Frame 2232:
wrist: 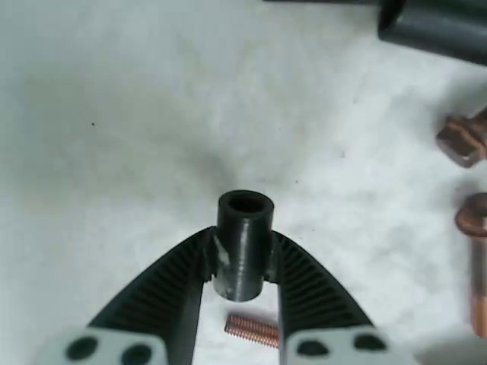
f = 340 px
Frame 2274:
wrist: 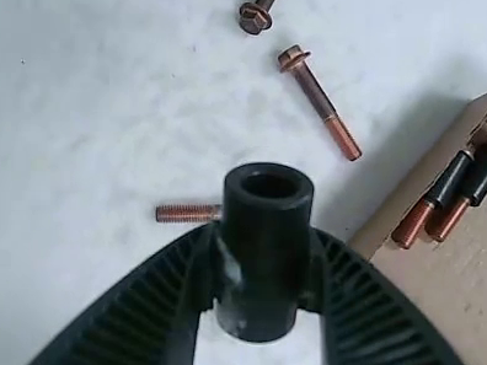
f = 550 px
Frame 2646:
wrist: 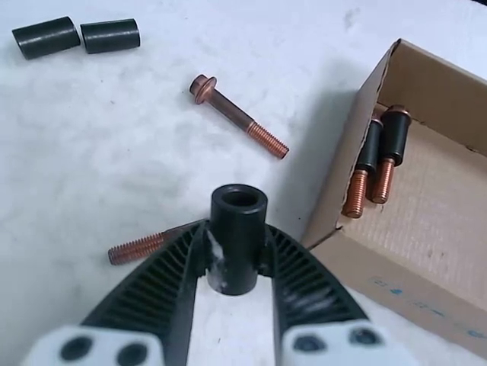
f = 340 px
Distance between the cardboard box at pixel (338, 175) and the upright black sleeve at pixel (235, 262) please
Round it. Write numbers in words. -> Ten centimetres.
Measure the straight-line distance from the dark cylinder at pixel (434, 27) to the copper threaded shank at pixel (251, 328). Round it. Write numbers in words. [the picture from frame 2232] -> Thirteen centimetres.
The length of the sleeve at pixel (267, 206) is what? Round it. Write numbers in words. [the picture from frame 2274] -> Four centimetres.
